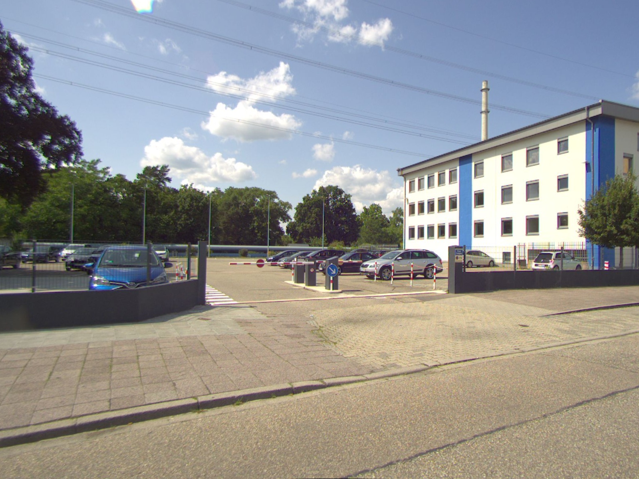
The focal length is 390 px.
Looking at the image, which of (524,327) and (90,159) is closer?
(524,327)

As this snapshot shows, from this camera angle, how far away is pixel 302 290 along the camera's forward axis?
13.9 meters

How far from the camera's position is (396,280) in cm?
1834

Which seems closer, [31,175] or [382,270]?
[382,270]

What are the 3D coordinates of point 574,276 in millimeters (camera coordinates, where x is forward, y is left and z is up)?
(15397, -10329, -1421)

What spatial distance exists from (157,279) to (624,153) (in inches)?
1435

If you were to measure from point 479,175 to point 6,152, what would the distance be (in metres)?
37.9

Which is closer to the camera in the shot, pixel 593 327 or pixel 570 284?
pixel 593 327

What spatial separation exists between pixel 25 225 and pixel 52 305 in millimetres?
78369

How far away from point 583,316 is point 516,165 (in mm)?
30255

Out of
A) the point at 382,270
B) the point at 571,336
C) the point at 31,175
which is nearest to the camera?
the point at 571,336

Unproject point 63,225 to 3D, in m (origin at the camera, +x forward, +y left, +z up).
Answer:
(67.11, 42.13, 2.22)

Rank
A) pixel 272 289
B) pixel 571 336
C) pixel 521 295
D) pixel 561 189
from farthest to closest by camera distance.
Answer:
1. pixel 561 189
2. pixel 272 289
3. pixel 521 295
4. pixel 571 336

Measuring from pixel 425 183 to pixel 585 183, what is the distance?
66.9ft

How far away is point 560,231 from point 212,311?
1258 inches

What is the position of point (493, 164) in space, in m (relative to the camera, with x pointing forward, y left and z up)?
(38.57, -17.41, 7.24)

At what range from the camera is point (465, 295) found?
1256cm

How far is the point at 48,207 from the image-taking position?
6493 cm

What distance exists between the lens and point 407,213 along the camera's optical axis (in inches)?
2062

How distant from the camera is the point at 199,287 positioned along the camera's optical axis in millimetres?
10147

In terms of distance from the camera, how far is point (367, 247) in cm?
6521

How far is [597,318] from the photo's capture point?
30.4 feet

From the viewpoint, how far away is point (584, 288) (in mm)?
14496
